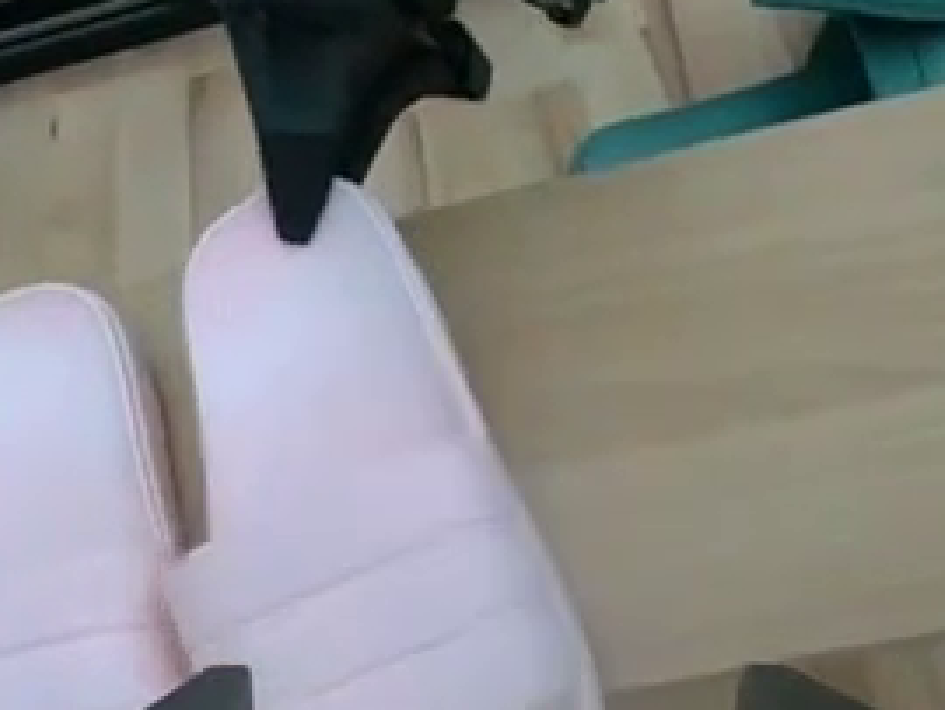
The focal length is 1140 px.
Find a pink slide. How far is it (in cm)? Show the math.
Location: (369, 585)
Edges: (193, 655), (535, 533)
Span in pixels = sqrt((535 - 193)^2 + (655 - 533)^2) = 363 px
Real span: about 10.0 cm
Depth = focal length * real span / span in pixels = 1140 * 10.0 / 363 = 31.4 cm
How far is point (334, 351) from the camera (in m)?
0.354
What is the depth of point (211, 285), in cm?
38.5
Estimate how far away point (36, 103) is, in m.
0.736
